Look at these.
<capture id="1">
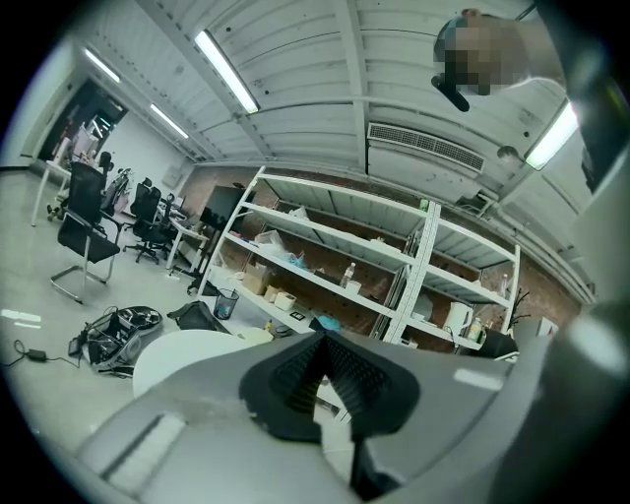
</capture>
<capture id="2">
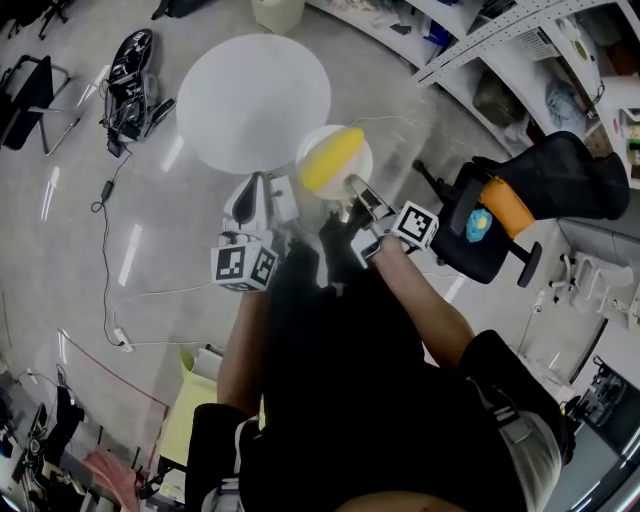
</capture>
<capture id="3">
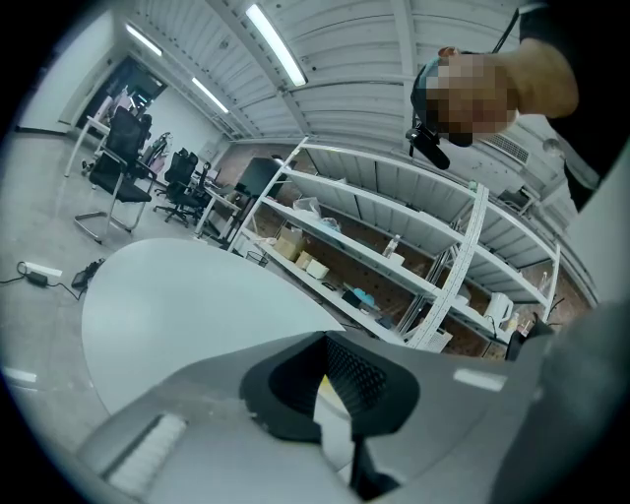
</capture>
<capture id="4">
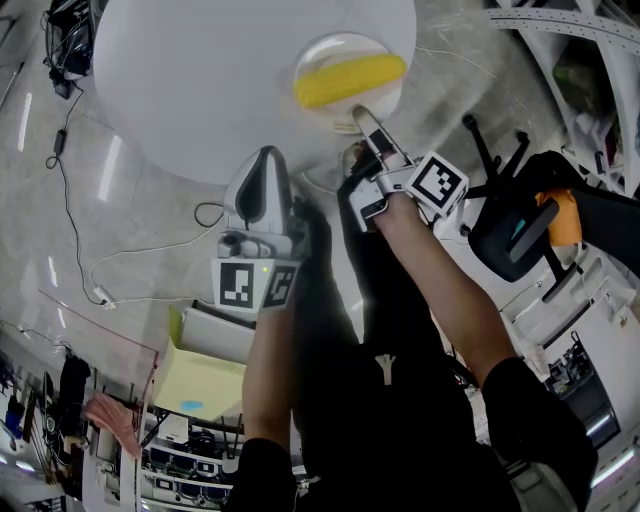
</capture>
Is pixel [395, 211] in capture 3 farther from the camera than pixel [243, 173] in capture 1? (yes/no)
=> no
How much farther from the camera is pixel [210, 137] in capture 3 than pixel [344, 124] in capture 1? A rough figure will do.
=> 176 cm
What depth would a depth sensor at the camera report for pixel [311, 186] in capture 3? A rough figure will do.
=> 155 cm
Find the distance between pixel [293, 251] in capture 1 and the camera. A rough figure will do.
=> 190 cm
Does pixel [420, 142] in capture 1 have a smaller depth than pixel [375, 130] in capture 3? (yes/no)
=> yes
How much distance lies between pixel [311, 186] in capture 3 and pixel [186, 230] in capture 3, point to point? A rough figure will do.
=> 204 cm
